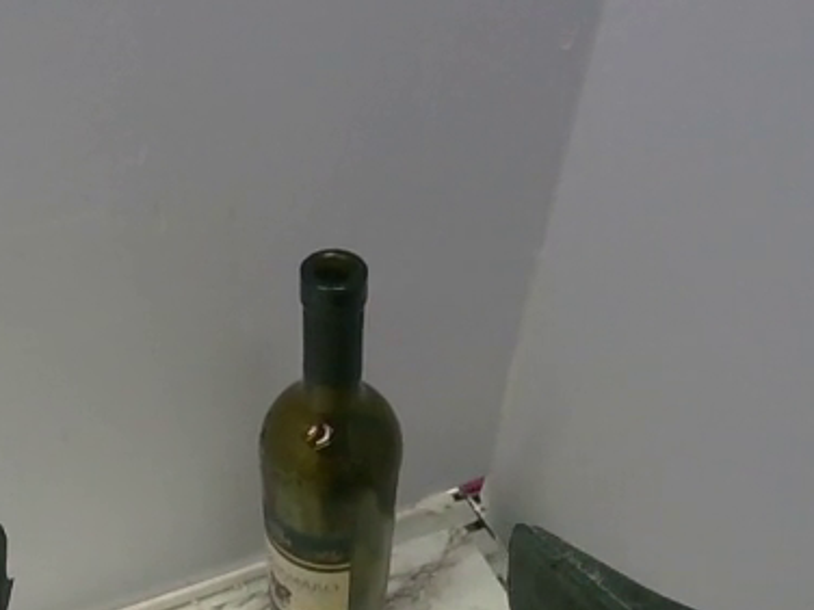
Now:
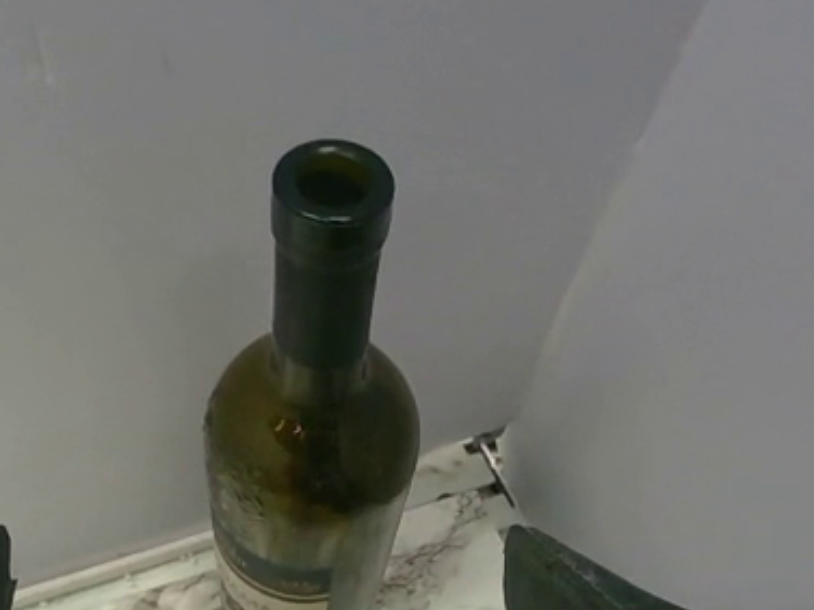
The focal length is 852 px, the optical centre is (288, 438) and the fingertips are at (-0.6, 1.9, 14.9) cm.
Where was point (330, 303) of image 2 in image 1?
[336, 343]
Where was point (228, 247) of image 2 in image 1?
[259, 341]
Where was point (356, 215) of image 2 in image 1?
[347, 286]
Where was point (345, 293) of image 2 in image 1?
[344, 335]
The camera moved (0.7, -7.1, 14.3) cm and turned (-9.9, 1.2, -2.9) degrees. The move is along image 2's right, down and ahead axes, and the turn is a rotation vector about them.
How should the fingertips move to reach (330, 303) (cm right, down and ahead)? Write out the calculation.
Match in image 1: (336, 343)
Lens distortion: small
Without the rotation = (336, 343) rotated by (9.9, -1.2, 2.9) degrees = (328, 192)
Disparity in y = 192 - 303 = -111 px
Pixels from centre = 192 - 438 = -246 px
Depth = (focal length × move down - pixels from centre × move ahead) / disparity = (852 × (-7.1) - (-246) × 14.3) / (-111) = (-6049.2 - (-3517.8)) / (-111) = -2531.4 / (-111) = 22.8 cm
Right of the camera = (x - centre x) × depth / focal length = (330 - 288) × 22.8 / 852 = 1.1 cm
Down from the camera = (y - centre y) × depth / focal length = (303 - 438) × 22.8 / 852 = -3.6 cm
Offset = (right, down, depth) - fingertips = (1.1, -3.6, 22.8) - (-0.6, 1.9, 14.9) = (1.7, -5.5, 7.9) cm
Between the fingers? no
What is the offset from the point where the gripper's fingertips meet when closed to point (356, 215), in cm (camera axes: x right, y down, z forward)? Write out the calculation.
Match in image 1: (347, 286)
Lens distortion: small
Without the rotation = (347, 286) rotated by (9.9, -1.2, 2.9) degrees = (343, 131)
Disparity in y = 131 - 215 = -84 px
Pixels from centre = 131 - 438 = -307 px
Depth = (focal length × move down - pixels from centre × move ahead) / disparity = (852 × (-7.1) - (-307) × 14.3) / (-84) = (-6049.2 - (-4390.1)) / (-84) = -1659.1 / (-84) = 19.8 cm
Right of the camera = (x - centre x) × depth / focal length = (356 - 288) × 19.8 / 852 = 1.6 cm
Down from the camera = (y - centre y) × depth / focal length = (215 - 438) × 19.8 / 852 = -5.2 cm
Offset = (right, down, depth) - fingertips = (1.6, -5.2, 19.8) - (-0.6, 1.9, 14.9) = (2.2, -7.1, 4.9) cm
Between the fingers? no
